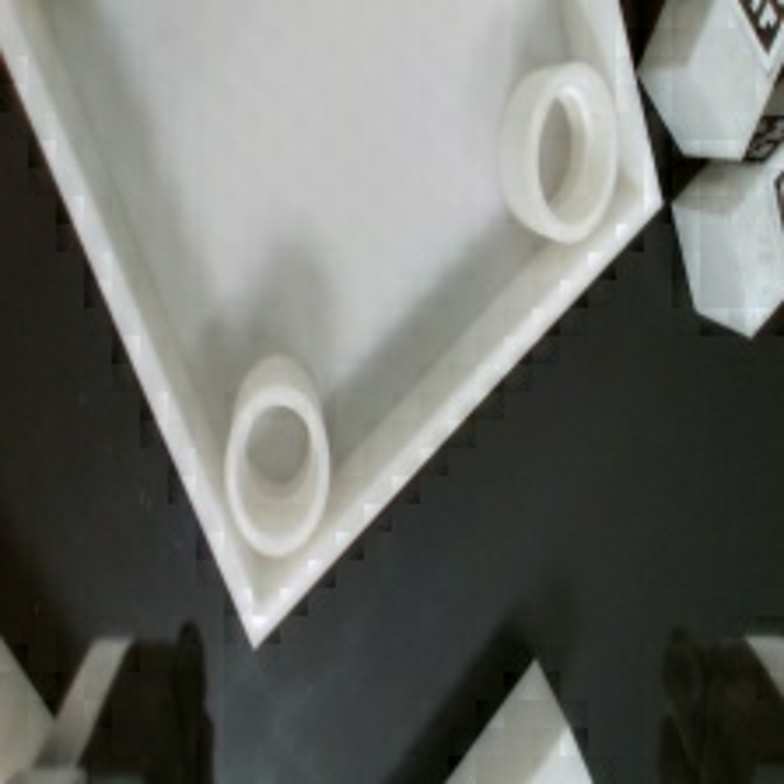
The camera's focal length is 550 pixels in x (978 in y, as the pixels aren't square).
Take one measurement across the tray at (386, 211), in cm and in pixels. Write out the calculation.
Physical span ~ 17.2 cm
Opposite edges: (116, 328), (642, 107)
Span in the image = sqrt((642 - 116)**2 + (328 - 107)**2) = 571 px
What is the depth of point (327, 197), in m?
0.196
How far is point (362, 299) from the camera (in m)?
0.203
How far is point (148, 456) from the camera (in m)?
0.196
